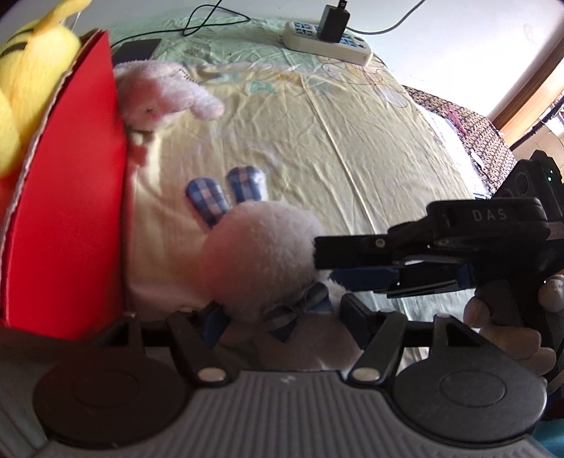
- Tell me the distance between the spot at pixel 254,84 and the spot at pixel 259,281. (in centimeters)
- approx 28.0 cm
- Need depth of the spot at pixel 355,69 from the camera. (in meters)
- 0.395 m from the camera.
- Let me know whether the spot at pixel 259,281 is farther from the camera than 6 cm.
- yes
